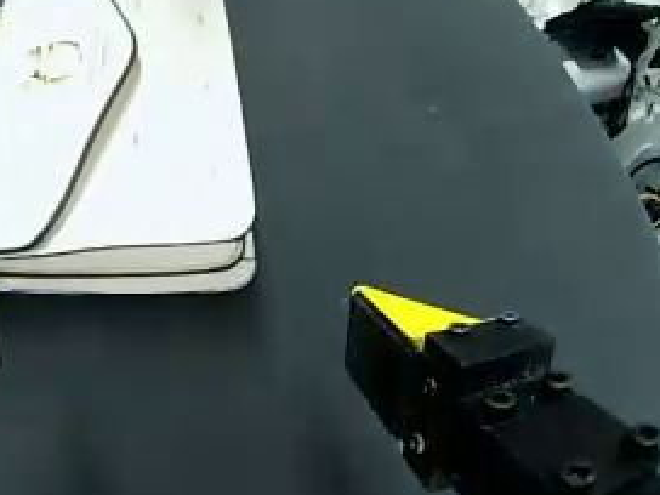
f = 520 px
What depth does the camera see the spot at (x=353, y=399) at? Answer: 24.0 cm.
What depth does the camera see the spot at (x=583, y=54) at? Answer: 103.2 cm.
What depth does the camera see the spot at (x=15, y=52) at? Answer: 21.4 cm.
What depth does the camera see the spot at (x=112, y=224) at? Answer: 19.2 cm.
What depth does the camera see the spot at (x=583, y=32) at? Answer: 100.8 cm.
